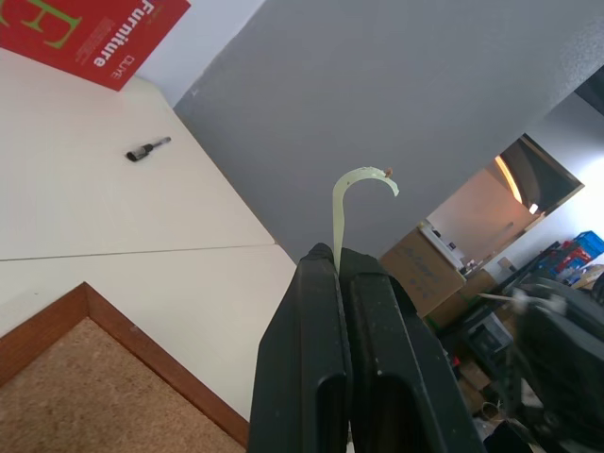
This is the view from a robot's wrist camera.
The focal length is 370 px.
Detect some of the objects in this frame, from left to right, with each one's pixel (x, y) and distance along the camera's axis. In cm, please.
- cork board: [77, 376], 19.3 cm
- red book: [104, 42], 47.0 cm
- black marker: [143, 151], 45.7 cm

